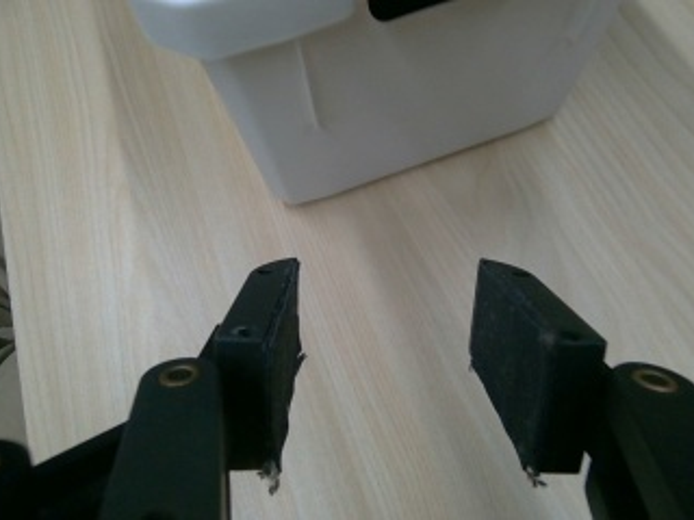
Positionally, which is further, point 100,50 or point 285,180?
point 100,50

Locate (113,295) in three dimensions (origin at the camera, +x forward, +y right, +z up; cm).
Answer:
(23.5, -11.8, -1.8)

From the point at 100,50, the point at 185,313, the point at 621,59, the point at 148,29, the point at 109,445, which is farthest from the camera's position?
the point at 100,50

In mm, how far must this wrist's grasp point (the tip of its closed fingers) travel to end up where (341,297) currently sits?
113

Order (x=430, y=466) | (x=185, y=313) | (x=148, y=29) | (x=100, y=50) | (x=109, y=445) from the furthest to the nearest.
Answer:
(x=100, y=50) > (x=185, y=313) > (x=430, y=466) > (x=148, y=29) > (x=109, y=445)

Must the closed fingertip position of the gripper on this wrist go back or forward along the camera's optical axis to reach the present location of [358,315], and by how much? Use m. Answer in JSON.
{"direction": "forward", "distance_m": 0.109}

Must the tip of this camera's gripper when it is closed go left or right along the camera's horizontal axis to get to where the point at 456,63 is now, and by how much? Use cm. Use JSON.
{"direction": "right", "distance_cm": 3.5}

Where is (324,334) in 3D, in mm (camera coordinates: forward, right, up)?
(220, -11, -35)

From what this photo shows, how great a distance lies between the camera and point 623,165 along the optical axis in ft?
0.780

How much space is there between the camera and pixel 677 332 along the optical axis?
0.208m

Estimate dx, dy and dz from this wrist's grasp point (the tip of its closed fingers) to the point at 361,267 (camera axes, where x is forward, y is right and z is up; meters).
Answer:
(0.117, 0.000, 0.003)

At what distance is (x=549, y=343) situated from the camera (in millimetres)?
71

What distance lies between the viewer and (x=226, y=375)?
0.073 m

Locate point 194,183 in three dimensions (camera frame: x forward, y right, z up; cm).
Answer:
(25.4, -8.3, 4.2)

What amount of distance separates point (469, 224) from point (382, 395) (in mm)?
93

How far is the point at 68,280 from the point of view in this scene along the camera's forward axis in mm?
240

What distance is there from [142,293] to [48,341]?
0.051m

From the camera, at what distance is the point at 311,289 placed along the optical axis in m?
0.228

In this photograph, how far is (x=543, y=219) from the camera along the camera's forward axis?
23.1 centimetres

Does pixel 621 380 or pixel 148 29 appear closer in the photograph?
pixel 621 380

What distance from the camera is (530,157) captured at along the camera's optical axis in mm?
243

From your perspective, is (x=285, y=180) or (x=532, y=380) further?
(x=285, y=180)

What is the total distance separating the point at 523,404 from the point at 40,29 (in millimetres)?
367

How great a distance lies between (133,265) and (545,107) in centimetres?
22.0

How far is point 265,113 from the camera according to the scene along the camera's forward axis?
6.62 inches

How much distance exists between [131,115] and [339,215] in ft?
0.457
